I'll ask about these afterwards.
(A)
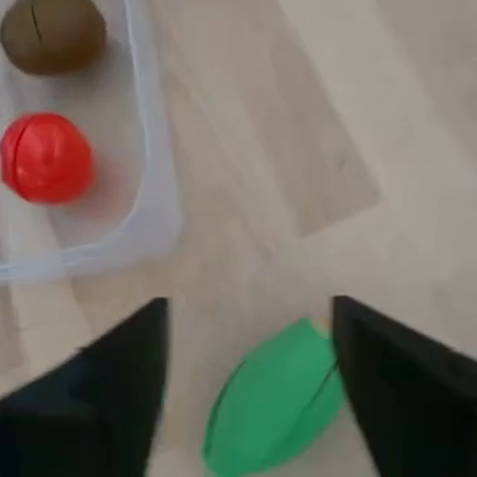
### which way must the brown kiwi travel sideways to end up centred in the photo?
right

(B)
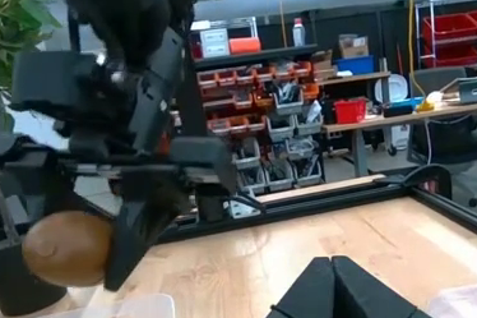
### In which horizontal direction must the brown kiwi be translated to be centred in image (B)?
right

